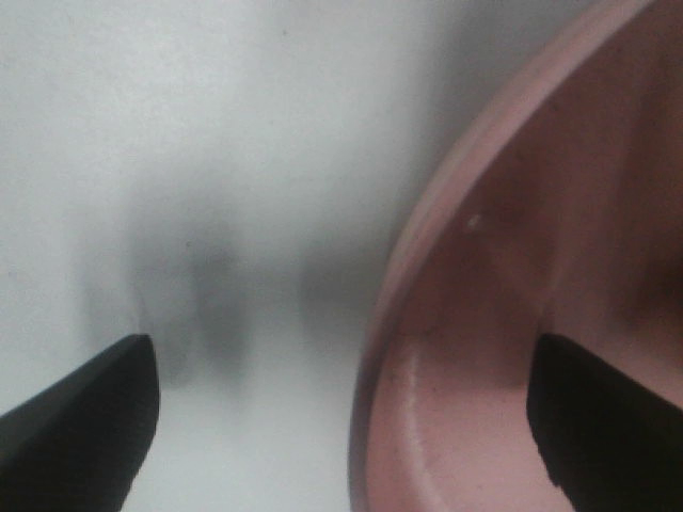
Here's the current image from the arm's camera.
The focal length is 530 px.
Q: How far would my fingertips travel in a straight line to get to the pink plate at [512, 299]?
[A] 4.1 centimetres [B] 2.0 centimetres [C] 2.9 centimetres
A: A
